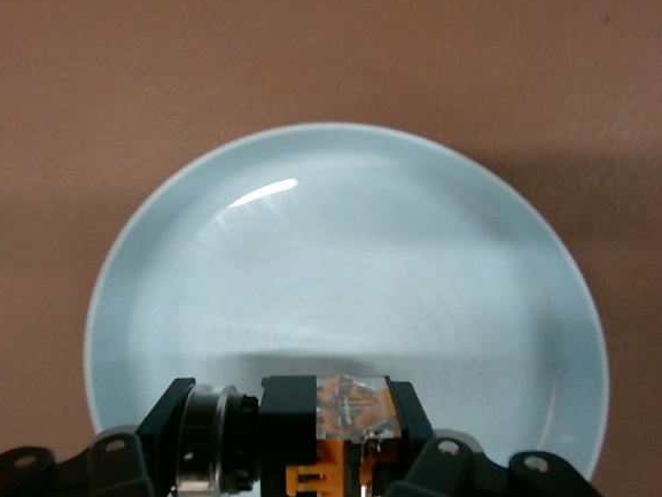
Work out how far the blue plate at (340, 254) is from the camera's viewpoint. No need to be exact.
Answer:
16 cm.
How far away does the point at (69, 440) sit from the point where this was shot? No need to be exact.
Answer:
19 cm.
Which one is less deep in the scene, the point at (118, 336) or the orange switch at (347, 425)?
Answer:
The orange switch at (347, 425).
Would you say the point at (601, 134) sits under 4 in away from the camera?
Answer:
No.
